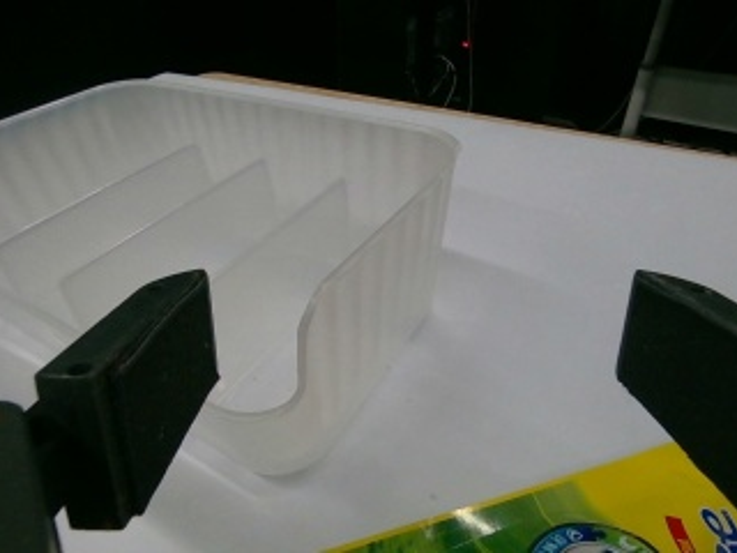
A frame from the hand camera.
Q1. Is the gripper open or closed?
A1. The gripper is open.

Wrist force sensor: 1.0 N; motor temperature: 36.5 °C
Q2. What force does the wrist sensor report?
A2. The wrist sensor reports a force of 1.0 N.

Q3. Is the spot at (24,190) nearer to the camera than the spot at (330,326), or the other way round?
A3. the spot at (330,326)

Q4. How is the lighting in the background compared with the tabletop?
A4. Much darker

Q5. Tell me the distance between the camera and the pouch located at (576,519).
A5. about 15.8 centimetres

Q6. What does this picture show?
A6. A translucent plastic bin with dividers sits on a white surface near a yellow and green printed package, with two black gripper fingers in the foreground.

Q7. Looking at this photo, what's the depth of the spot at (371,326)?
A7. about 19.1 centimetres

